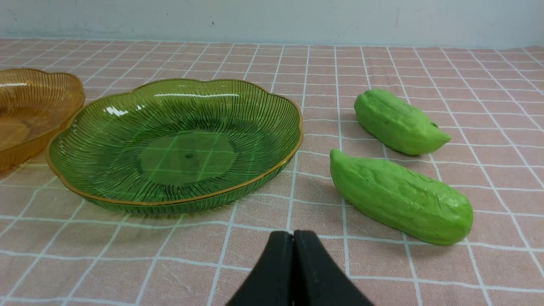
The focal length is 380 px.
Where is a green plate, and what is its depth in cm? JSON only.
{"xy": [106, 202], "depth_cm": 31.0}
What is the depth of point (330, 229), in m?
0.330
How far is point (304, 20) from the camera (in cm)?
72.3
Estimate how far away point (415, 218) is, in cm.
30.5
